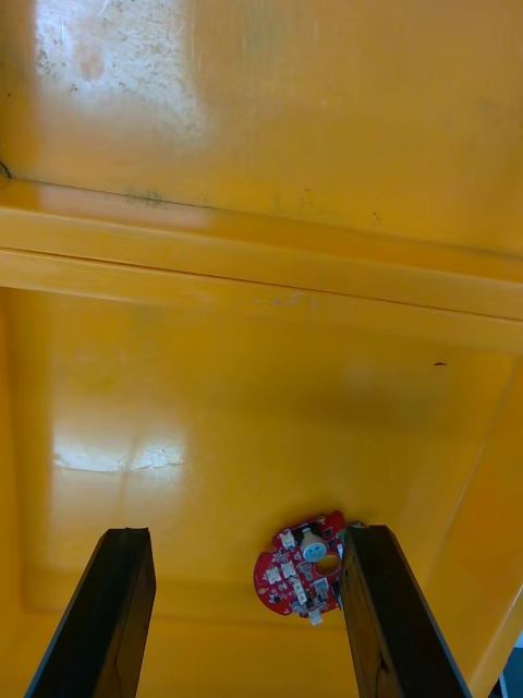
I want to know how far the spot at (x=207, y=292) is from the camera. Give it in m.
0.169
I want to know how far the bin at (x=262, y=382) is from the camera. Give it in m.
0.256
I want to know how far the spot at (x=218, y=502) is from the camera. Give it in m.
0.288
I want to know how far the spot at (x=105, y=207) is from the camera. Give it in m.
0.199
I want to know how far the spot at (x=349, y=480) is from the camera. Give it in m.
0.286
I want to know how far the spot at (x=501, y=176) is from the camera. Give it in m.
0.218
